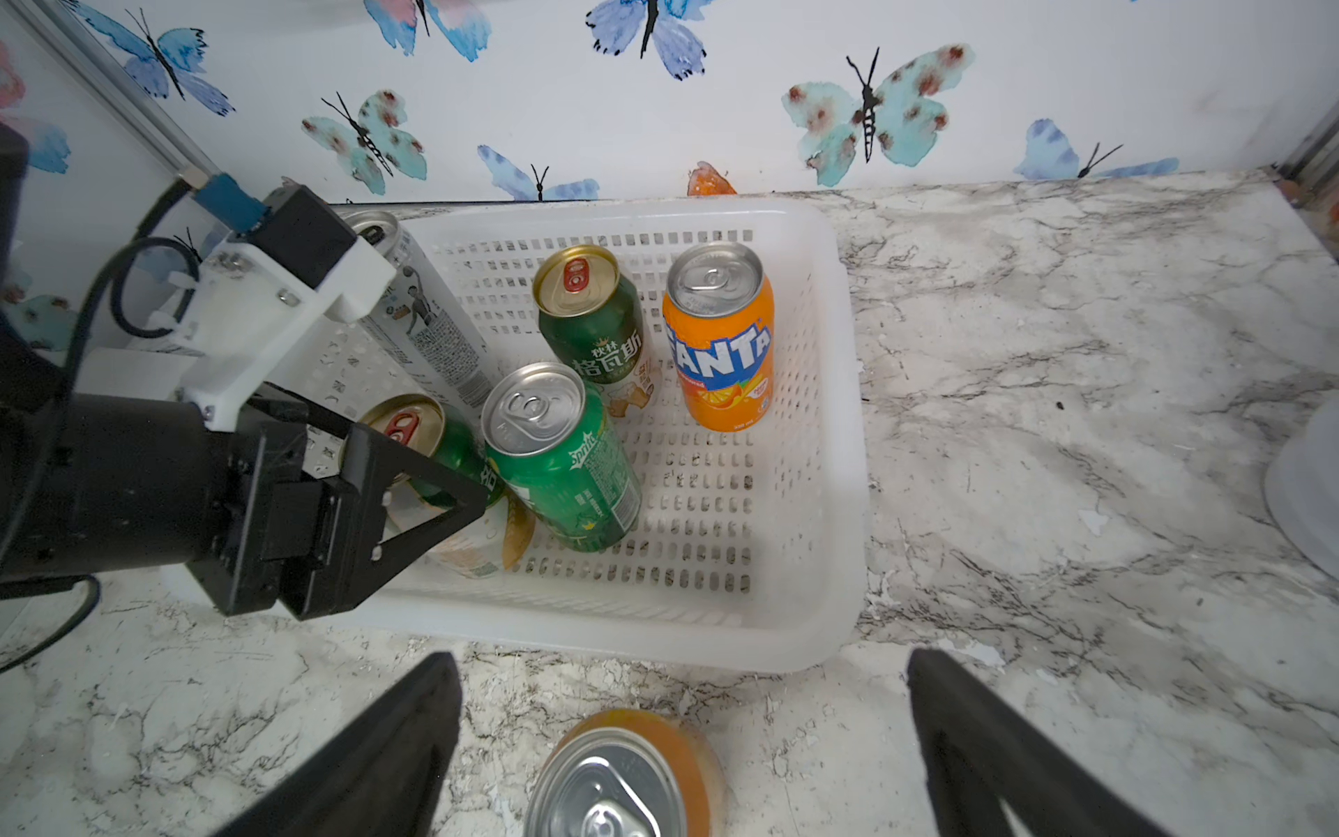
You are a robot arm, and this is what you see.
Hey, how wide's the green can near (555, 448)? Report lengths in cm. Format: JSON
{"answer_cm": 5.7}
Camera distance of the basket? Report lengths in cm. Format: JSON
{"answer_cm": 28.4}
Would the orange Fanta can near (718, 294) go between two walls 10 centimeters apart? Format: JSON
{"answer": true}
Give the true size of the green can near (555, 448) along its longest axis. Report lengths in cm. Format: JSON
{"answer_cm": 11.3}
